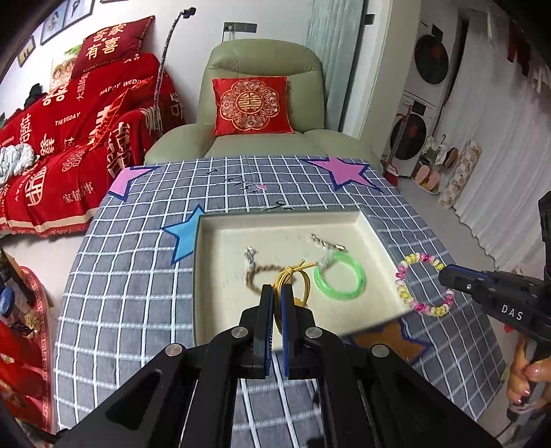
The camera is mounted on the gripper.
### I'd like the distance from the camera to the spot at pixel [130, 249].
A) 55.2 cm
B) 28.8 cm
B)

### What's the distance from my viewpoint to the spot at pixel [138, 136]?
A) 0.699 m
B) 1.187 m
A)

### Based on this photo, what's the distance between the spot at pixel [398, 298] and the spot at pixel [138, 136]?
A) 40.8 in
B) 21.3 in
A)

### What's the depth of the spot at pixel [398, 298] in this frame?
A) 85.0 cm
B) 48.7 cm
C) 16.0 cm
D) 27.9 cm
D)

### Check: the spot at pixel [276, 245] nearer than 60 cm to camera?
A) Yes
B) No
A)

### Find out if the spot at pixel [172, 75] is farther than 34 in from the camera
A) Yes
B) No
A)

